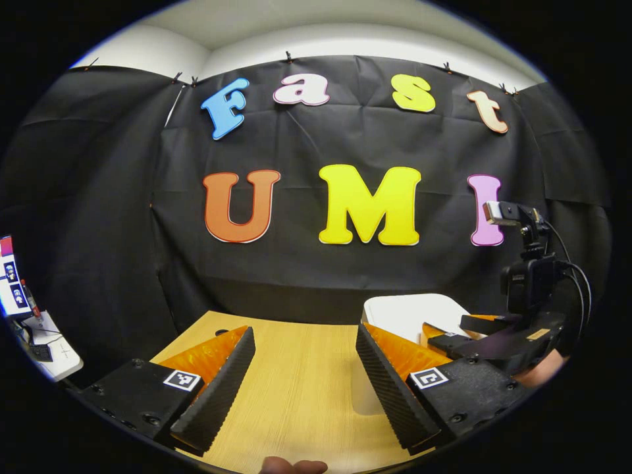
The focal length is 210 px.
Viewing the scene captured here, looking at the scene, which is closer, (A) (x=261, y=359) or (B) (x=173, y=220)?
(A) (x=261, y=359)

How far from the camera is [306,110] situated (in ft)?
2.07

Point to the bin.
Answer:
[409, 311]

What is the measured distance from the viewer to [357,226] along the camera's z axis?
2.099 ft

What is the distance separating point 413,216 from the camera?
2.010 ft

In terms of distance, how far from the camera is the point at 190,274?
68.5 centimetres

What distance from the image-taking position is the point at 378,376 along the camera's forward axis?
0.282 feet

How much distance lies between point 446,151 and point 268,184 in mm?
640

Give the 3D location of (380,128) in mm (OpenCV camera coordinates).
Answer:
(229, -430, 624)

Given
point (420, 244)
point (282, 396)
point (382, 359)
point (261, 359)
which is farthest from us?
point (420, 244)

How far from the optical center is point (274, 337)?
0.58m

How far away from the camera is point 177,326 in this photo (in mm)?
696

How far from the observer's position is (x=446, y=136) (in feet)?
1.93

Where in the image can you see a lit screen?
[8,276]

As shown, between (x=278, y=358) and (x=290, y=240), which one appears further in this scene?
(x=290, y=240)

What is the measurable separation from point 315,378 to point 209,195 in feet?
2.35

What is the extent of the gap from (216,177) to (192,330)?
60.1 cm

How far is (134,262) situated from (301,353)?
67.3cm

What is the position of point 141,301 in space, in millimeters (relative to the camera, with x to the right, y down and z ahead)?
(-650, 272, 548)
